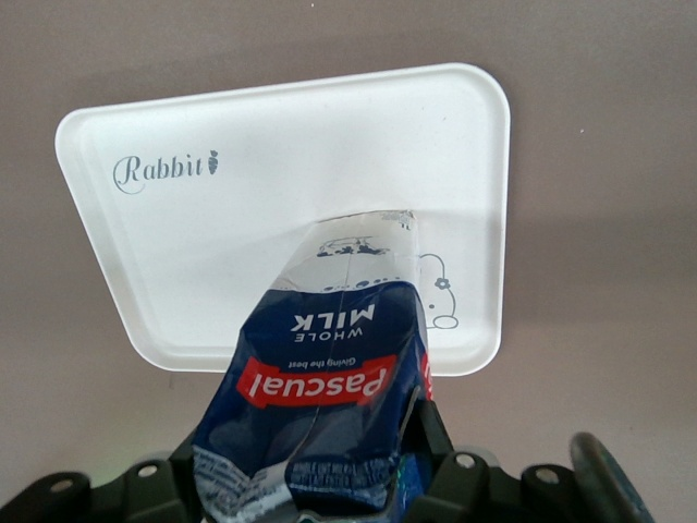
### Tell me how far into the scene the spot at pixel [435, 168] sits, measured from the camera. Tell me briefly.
26.3 centimetres or so.

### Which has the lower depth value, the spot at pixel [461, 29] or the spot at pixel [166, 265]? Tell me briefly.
I'd say the spot at pixel [461, 29].

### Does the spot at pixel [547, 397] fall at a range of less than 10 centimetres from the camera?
Nope

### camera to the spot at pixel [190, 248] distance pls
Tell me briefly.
Maybe 31.1 centimetres.

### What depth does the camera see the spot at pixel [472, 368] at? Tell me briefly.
I'd estimate 32.4 centimetres.

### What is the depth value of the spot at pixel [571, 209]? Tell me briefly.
Maybe 27.0 centimetres.

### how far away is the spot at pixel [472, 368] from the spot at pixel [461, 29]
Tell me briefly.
About 23.2 centimetres.

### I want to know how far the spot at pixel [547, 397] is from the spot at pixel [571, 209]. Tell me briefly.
My estimate is 15.9 centimetres.

